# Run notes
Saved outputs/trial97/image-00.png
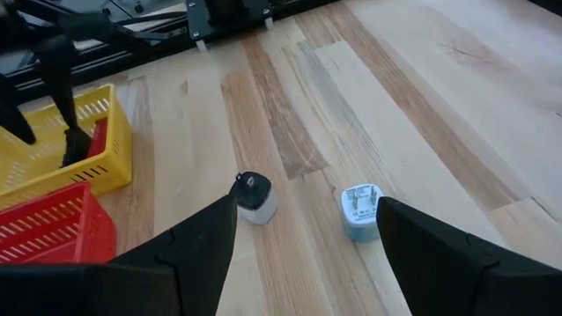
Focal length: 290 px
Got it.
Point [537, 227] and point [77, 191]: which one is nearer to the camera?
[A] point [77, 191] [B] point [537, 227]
[B]
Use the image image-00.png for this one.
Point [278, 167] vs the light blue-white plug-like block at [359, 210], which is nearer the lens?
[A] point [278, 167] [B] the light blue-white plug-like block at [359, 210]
[B]
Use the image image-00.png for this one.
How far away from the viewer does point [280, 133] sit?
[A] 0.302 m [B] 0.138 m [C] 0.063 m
[A]
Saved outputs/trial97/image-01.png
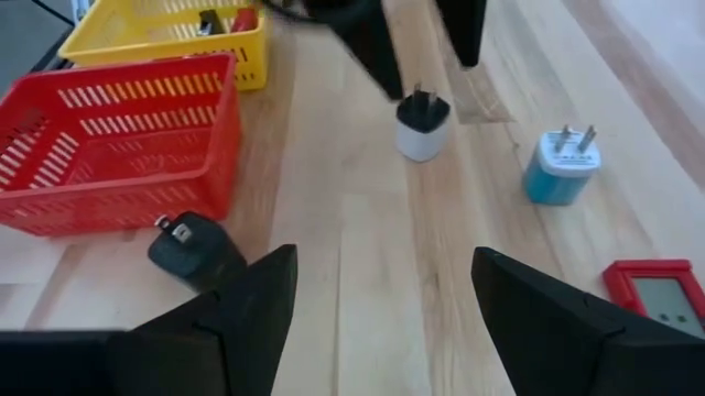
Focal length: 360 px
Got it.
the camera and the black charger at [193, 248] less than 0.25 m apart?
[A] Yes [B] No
[A]
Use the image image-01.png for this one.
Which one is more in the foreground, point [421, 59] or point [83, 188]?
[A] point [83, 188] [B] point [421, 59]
[A]
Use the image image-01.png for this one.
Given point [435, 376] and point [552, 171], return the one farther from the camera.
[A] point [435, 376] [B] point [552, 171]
[B]
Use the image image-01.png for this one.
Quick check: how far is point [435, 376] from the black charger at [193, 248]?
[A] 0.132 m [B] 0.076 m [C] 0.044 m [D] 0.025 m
[A]
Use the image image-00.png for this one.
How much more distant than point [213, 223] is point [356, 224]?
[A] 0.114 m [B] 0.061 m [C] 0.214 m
[A]
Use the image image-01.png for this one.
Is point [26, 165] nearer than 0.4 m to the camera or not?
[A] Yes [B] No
[A]
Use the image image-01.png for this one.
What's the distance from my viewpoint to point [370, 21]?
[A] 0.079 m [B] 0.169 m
[B]
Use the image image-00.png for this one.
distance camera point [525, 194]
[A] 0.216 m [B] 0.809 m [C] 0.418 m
[A]
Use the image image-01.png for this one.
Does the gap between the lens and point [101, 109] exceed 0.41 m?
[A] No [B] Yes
[A]
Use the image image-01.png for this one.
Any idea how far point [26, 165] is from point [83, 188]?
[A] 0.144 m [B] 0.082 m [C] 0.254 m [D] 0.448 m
[B]
